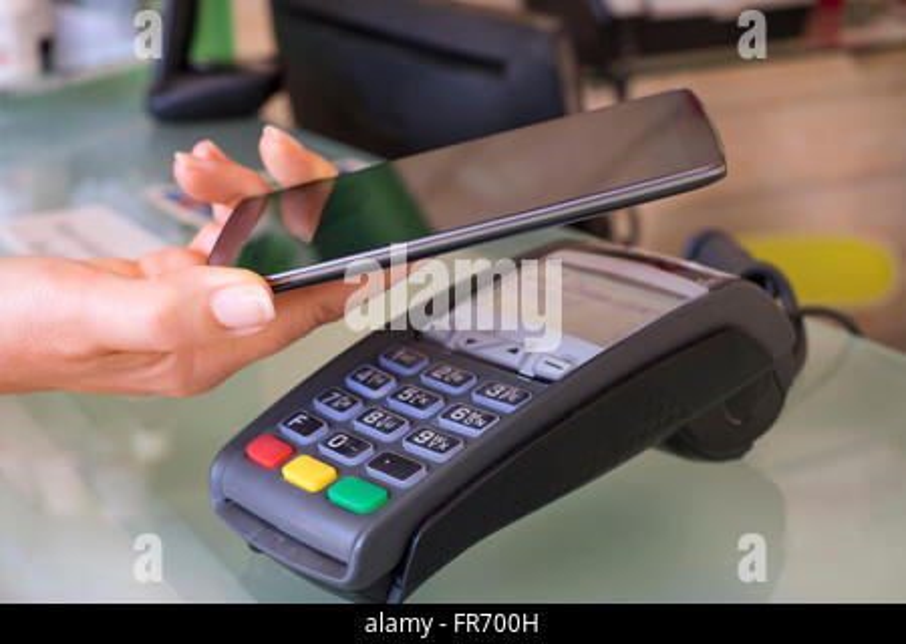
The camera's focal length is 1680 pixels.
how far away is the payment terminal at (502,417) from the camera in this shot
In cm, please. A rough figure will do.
Maybe 42 centimetres.
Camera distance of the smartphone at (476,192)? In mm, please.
I'd estimate 460 millimetres.
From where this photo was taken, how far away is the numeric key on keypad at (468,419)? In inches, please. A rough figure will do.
Maybe 17 inches.
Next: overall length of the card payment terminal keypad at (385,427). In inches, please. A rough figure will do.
About 3 inches.
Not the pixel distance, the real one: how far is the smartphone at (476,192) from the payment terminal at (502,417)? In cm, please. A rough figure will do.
7 centimetres or so.
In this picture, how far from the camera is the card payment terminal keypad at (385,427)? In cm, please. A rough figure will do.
Depth: 42 centimetres.
